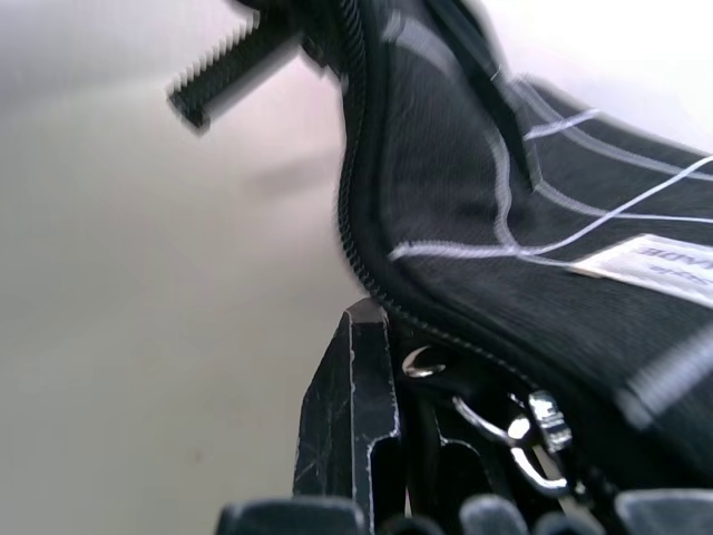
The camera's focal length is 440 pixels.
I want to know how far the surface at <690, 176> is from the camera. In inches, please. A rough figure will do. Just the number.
5
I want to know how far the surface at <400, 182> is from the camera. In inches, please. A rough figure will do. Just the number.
3
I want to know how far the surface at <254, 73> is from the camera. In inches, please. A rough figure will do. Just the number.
5
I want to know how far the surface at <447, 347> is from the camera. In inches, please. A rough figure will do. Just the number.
3
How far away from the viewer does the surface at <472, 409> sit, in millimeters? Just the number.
63
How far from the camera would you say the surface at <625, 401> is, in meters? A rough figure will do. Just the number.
0.06
